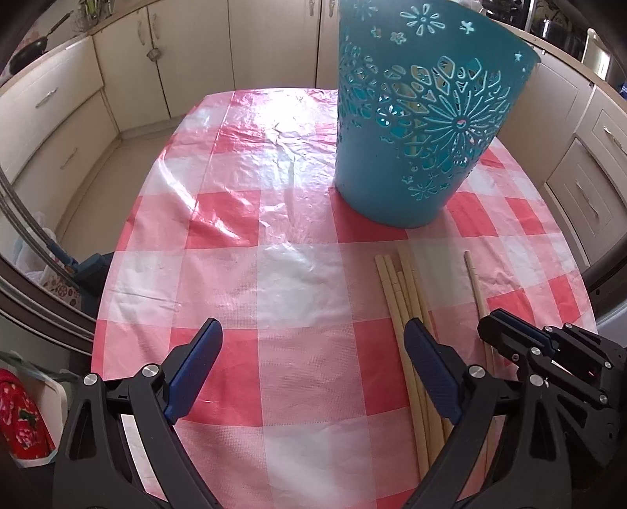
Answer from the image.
What is the depth value of the spot at pixel 461,161? In inches, please. Round it. -> About 4 in
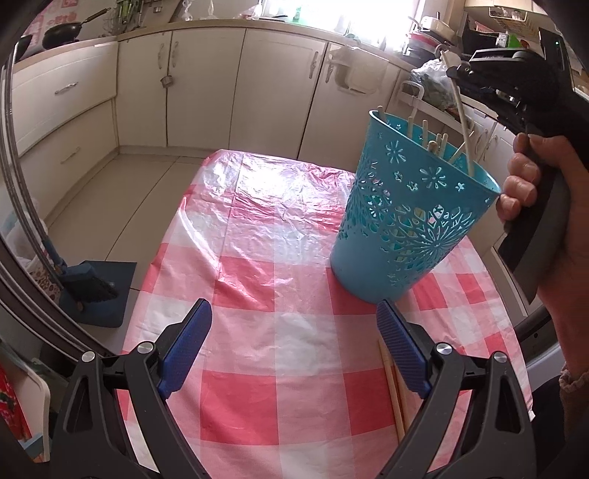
What is the depth value of the spot at pixel 274,303? In inches, please. Round it. -> About 8 in
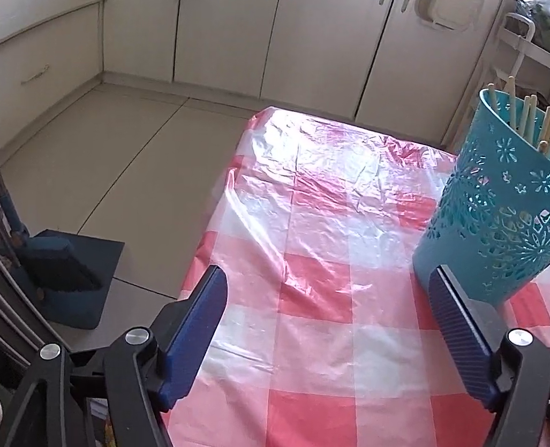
What is the depth value of the spot at pixel 470,402? In inches, please. Round it. -> About 7 in
